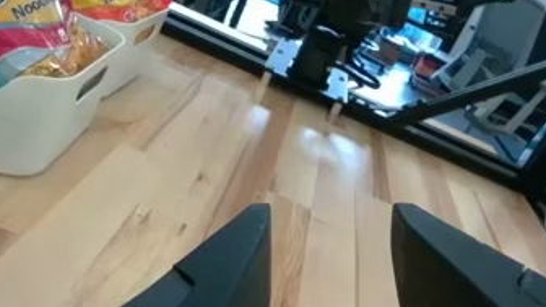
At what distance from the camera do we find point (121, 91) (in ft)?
1.768

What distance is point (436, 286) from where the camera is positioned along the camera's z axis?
0.268ft

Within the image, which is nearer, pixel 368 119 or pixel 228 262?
pixel 228 262

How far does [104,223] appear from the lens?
1.172 feet

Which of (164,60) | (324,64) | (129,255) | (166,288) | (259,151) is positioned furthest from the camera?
(324,64)

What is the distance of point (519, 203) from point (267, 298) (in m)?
0.729

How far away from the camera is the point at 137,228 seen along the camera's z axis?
1.199 ft

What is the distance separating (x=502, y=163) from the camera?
79.6 cm

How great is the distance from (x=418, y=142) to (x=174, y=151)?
417mm

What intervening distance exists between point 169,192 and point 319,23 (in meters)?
0.391

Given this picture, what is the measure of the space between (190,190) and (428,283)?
1.185 feet

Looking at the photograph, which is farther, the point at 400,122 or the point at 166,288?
the point at 400,122

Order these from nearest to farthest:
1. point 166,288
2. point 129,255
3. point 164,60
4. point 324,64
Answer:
point 166,288 → point 129,255 → point 164,60 → point 324,64

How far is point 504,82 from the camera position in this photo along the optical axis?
2.362 ft

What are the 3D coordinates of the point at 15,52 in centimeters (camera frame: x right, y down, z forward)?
(-16.0, -6.3, 32.6)

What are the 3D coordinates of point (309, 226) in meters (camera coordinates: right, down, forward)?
(0.032, 0.063, 0.460)

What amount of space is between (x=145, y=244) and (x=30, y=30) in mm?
158

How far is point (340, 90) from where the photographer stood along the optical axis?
755mm

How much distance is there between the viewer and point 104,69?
42.1cm

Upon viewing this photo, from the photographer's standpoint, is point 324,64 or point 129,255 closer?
point 129,255

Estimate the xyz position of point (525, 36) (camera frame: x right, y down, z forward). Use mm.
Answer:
(1440, -667, 2935)

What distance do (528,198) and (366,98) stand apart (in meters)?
0.282

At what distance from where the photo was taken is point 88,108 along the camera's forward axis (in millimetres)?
421
